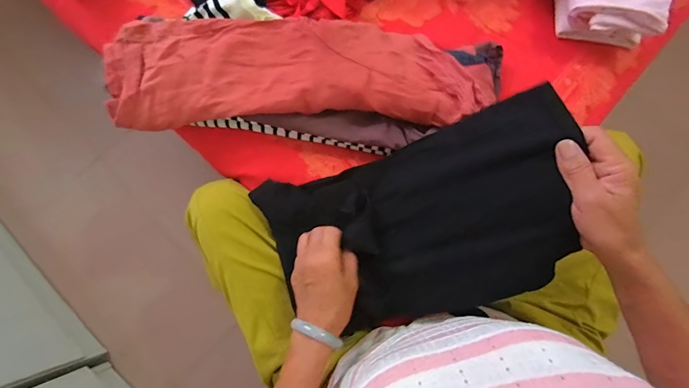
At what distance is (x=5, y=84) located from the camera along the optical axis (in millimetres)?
1007

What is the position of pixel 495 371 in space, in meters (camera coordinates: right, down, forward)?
(0.112, 0.131, 0.258)

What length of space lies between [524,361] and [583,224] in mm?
149

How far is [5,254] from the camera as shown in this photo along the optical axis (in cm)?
81.0

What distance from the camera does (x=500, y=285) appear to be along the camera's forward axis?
42.4 cm

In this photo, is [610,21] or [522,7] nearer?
[610,21]

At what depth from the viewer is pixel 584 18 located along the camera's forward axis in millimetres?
519

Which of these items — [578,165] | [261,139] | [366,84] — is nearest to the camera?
[578,165]

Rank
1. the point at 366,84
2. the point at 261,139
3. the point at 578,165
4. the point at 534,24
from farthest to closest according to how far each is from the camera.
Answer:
the point at 534,24, the point at 261,139, the point at 366,84, the point at 578,165

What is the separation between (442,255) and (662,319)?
0.704ft

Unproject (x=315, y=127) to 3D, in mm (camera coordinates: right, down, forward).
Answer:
(-40, -92, 479)

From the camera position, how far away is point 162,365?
0.911 m

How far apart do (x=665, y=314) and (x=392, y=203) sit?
11.47 inches

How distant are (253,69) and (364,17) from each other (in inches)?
8.59

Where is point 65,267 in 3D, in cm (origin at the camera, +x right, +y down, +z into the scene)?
(-69.3, 18.3, 87.0)

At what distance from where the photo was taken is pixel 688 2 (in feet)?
1.962

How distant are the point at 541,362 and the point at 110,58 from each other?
0.600 m

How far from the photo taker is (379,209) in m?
0.474

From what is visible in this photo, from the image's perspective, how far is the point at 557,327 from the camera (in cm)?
47.5

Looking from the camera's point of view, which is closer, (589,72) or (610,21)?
(610,21)

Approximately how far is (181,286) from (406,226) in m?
0.752

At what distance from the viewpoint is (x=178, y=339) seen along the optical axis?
0.933 metres

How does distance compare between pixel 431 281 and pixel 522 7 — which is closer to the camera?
pixel 431 281
